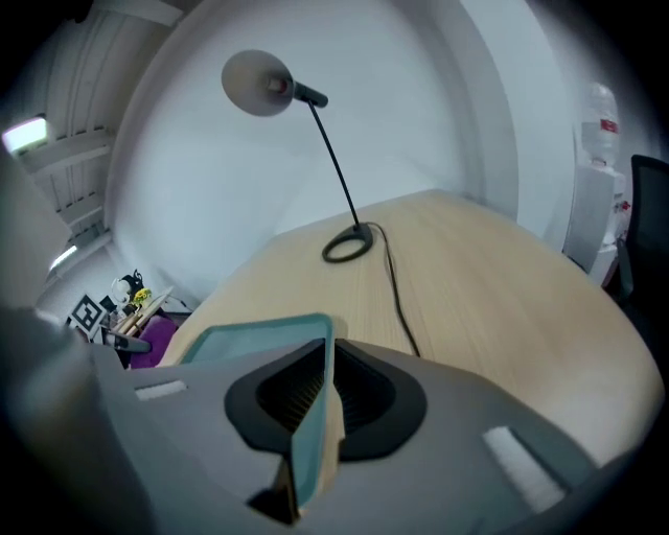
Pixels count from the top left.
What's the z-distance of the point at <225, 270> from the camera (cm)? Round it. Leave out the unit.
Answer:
124
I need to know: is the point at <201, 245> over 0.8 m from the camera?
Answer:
Yes
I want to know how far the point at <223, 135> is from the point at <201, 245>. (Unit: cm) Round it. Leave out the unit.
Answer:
92
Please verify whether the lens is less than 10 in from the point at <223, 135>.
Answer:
No
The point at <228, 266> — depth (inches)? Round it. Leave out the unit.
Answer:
48
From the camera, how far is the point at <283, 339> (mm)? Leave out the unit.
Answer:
230
